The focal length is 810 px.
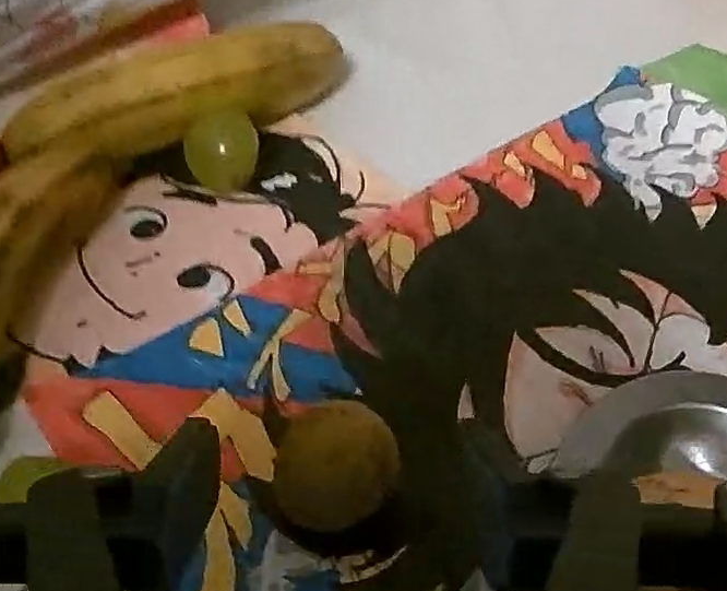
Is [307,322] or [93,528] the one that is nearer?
[93,528]

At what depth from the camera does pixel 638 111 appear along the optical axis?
11.87 inches

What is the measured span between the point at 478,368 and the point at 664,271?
0.244 ft

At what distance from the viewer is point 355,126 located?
28.9 cm

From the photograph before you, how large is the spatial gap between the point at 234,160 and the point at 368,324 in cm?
7.1

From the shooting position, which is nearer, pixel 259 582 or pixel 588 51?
pixel 259 582

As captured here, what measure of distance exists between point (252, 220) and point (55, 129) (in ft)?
0.23

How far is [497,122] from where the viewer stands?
11.64 inches

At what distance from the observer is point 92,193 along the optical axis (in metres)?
0.24

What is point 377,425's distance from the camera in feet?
0.57

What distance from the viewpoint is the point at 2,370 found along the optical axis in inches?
8.09

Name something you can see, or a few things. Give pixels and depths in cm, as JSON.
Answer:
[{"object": "brown fruit", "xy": [338, 467], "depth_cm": 16.9}]

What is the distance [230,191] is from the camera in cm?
25.9

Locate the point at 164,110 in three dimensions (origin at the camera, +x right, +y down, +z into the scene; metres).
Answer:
(-0.064, -0.059, 0.251)

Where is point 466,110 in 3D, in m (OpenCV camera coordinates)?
(0.039, -0.069, 0.299)

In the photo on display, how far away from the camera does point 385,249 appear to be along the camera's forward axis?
245 millimetres

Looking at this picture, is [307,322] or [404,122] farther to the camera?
[404,122]

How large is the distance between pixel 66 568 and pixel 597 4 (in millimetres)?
371
